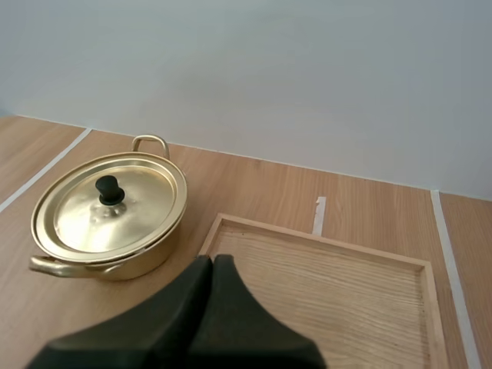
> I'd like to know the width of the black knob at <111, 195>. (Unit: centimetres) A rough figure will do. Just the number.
2
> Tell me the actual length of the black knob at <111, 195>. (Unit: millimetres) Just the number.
34
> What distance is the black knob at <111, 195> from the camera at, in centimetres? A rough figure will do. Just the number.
33
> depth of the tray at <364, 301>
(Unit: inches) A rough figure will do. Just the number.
13
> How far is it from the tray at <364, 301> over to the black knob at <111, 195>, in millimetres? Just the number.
300
